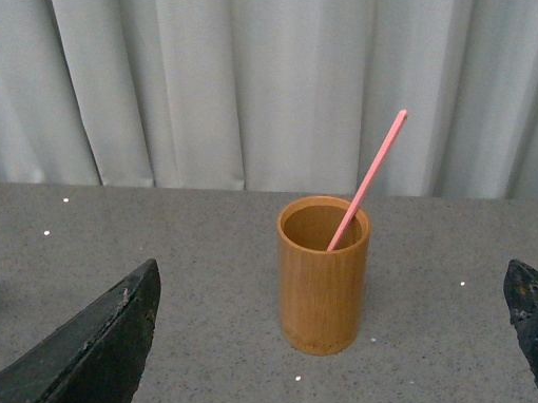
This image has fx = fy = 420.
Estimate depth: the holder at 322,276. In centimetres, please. 34.4
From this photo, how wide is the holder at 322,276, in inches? 2.9
